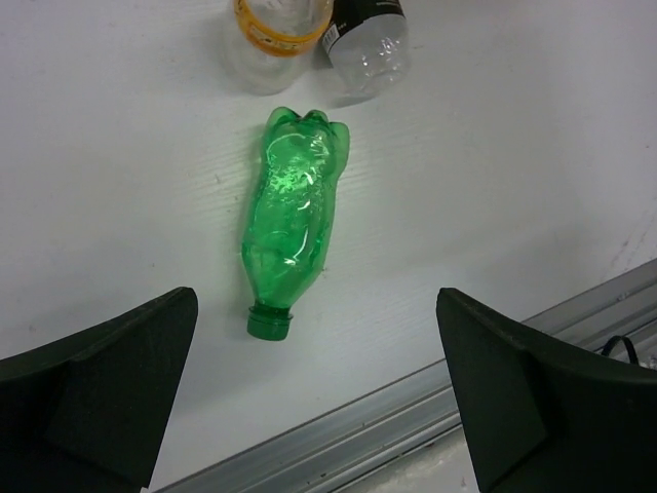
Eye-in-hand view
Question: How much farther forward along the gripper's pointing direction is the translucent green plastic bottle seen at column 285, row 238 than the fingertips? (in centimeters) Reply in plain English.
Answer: Looking down the gripper's axis, the fingertips are behind the translucent green plastic bottle seen at column 285, row 238 by 9.4 centimeters.

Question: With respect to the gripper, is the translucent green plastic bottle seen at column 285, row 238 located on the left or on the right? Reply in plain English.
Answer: The side of the gripper that the translucent green plastic bottle seen at column 285, row 238 is on is the left.

